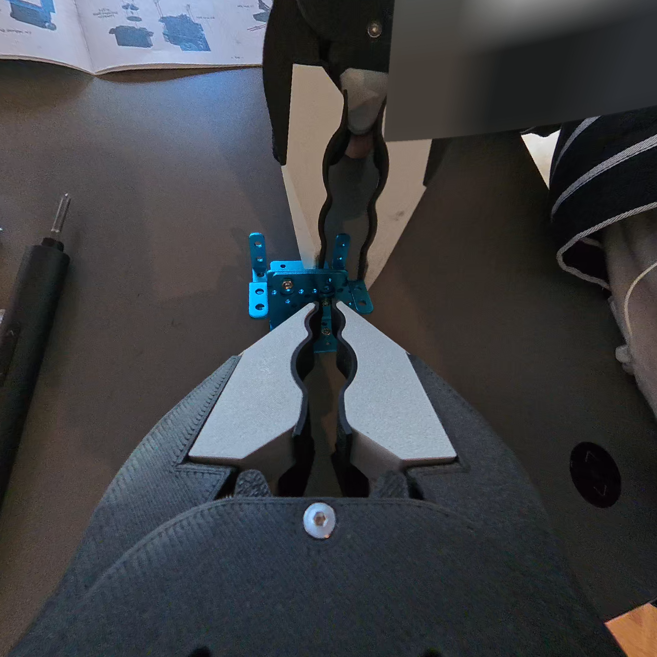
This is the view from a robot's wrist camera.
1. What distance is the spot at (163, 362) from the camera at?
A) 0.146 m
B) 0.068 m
A)
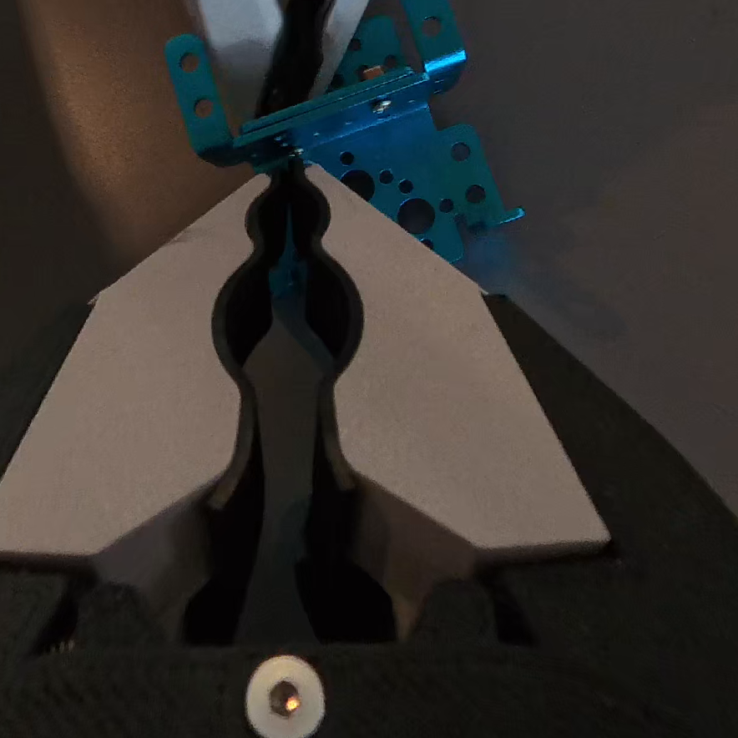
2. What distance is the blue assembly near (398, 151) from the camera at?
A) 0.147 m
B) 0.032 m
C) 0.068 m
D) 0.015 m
A)
